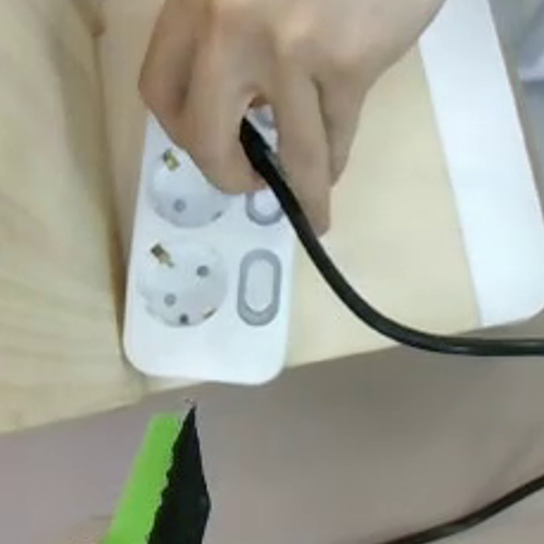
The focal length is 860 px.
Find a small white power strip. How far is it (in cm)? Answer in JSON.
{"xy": [212, 255], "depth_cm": 35.6}
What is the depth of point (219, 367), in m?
0.349
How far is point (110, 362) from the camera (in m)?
0.322
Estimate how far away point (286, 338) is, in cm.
39.2
